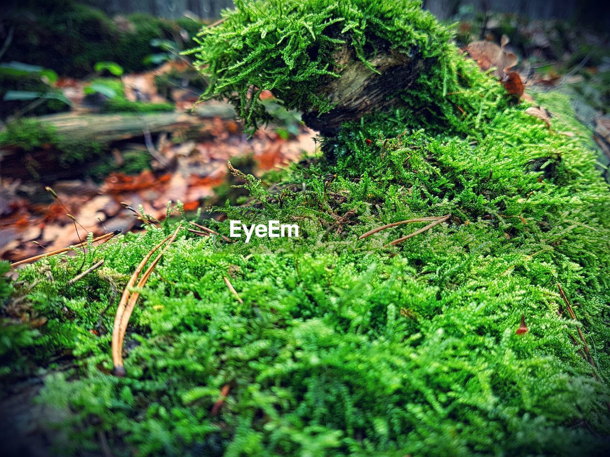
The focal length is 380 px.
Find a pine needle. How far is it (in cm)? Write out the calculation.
Pixel: (130, 303)
Edge pixels: (115, 374), (178, 225)
Span in the image = √((178 - 115)² + (374 - 225)²) = 162 px
Real span ≈ 4.7 cm
Depth = focal length · real span / span in the image = 380 · 4.7 / 162 = 11.0 cm
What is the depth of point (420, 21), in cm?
17.2
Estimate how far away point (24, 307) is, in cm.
10.7
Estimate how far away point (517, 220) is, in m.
0.15
